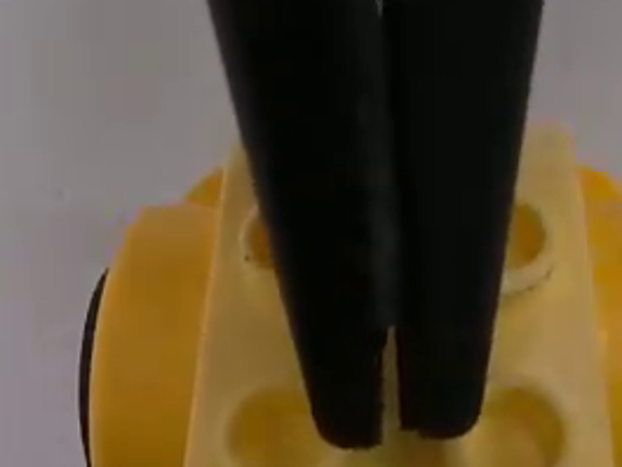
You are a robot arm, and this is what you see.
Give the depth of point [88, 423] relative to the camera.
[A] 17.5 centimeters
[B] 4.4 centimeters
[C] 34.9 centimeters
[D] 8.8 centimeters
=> [D]
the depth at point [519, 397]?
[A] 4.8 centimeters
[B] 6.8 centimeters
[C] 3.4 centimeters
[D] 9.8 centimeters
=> [B]
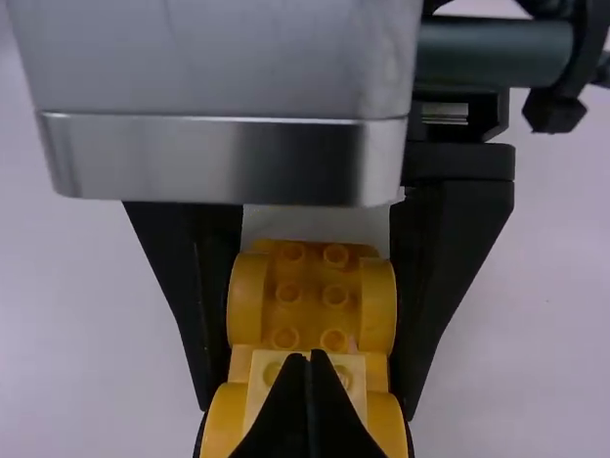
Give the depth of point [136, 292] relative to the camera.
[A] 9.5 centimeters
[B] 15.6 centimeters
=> [B]
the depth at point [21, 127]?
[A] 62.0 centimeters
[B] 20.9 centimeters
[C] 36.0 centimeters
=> [B]
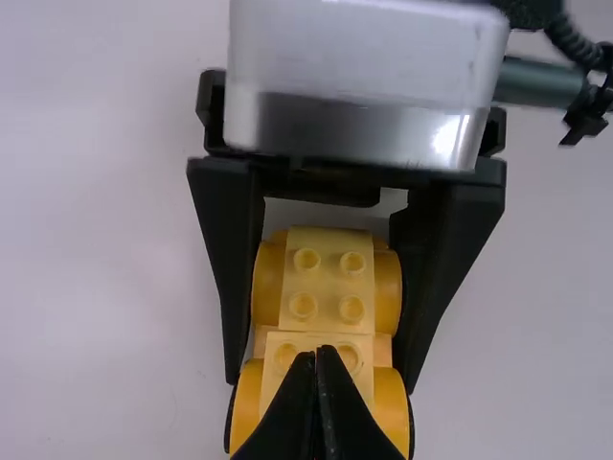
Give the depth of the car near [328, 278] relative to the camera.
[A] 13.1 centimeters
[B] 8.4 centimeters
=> [A]
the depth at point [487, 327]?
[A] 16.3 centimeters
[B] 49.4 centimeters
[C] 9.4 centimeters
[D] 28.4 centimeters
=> [A]
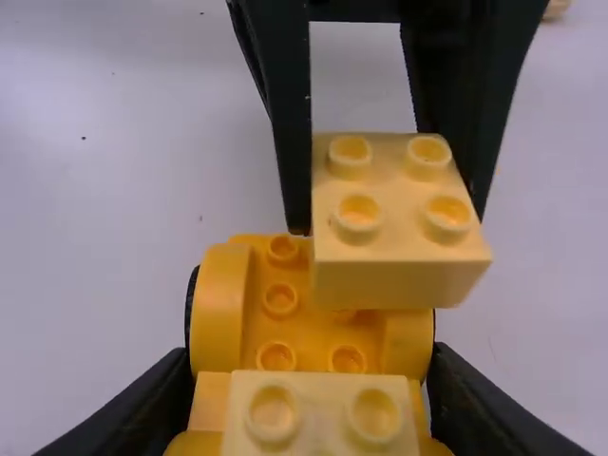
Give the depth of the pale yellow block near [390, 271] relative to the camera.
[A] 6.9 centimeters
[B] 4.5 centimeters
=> [A]
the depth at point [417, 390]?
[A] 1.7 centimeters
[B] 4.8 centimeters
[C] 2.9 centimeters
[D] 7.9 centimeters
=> [D]
